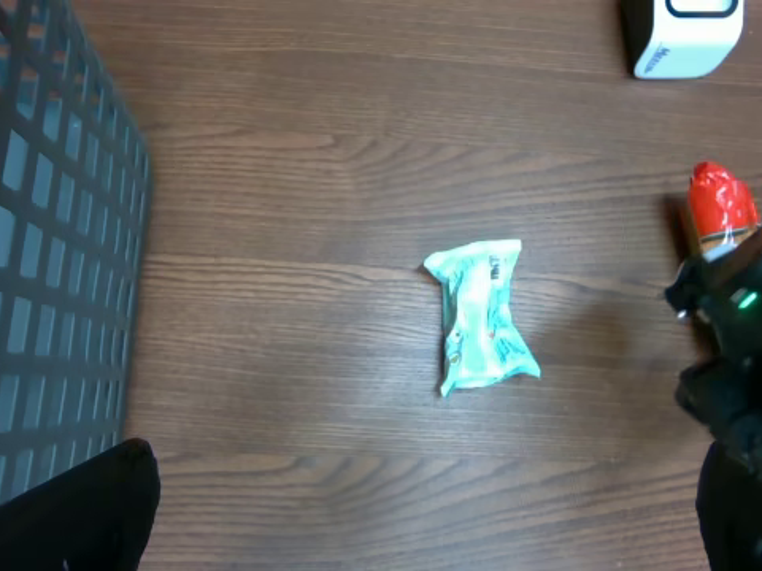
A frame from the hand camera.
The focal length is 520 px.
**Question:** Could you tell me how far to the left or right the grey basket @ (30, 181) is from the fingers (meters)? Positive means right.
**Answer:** -0.195

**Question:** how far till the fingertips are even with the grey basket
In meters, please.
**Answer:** 0.181

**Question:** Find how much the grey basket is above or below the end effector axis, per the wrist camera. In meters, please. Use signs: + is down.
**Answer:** -0.007

